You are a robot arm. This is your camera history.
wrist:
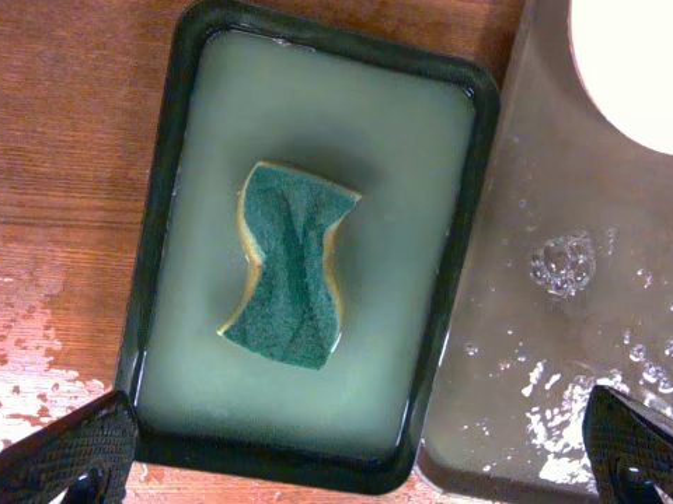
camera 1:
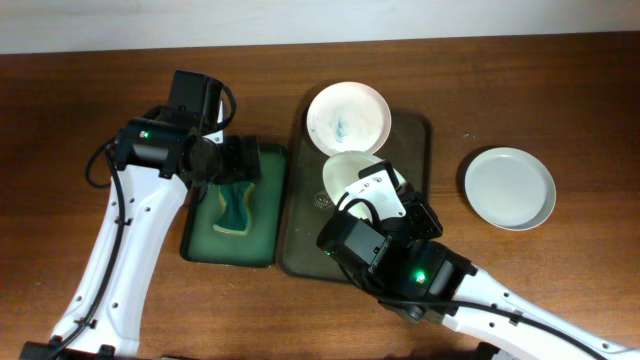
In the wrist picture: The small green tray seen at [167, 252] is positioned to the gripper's left.
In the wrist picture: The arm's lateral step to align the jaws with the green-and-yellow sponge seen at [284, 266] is 4.8 cm to the left.
